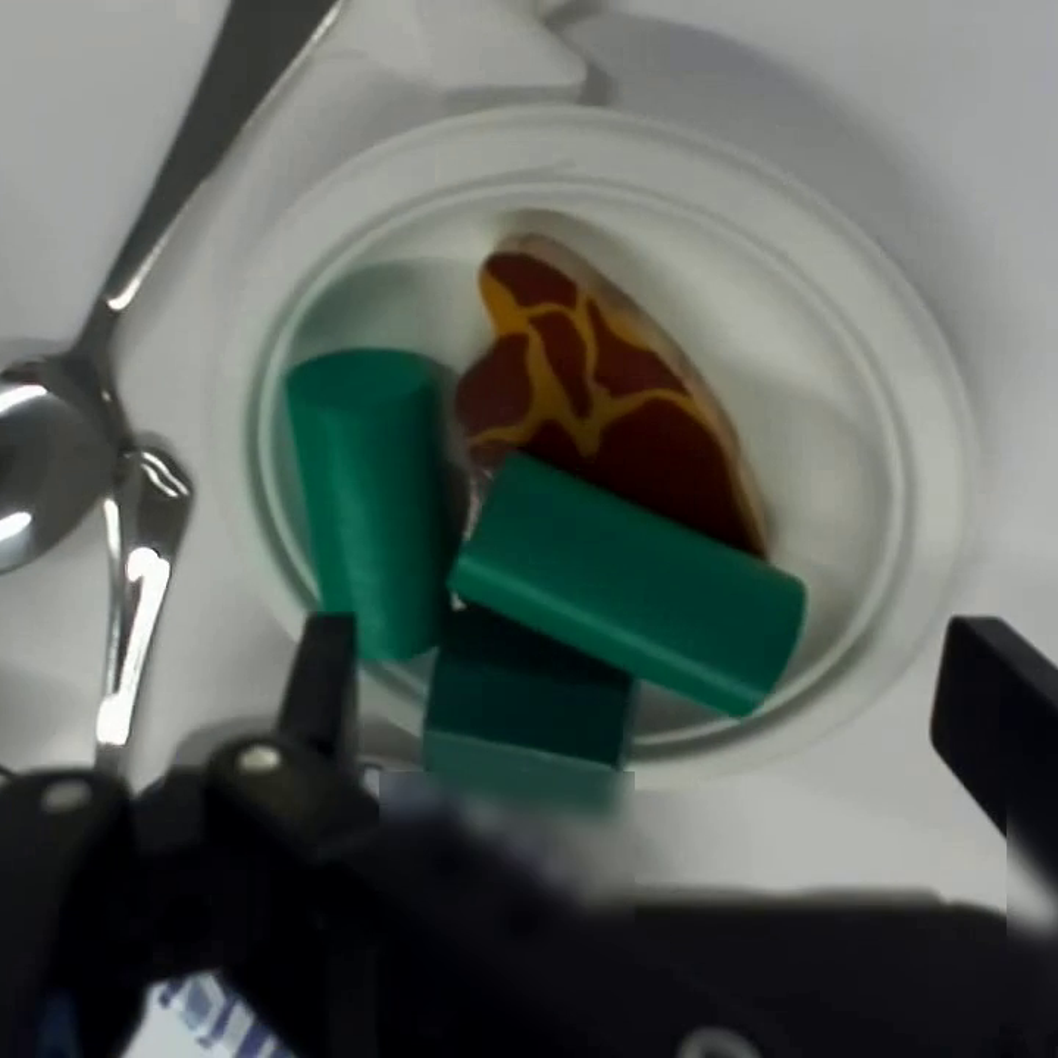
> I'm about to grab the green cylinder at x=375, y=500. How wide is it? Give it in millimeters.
32
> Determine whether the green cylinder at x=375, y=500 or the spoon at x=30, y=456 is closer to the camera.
green cylinder
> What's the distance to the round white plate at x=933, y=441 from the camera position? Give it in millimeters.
201
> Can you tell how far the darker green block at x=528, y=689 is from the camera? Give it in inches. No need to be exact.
9
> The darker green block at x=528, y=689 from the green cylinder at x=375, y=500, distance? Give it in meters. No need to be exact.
0.05
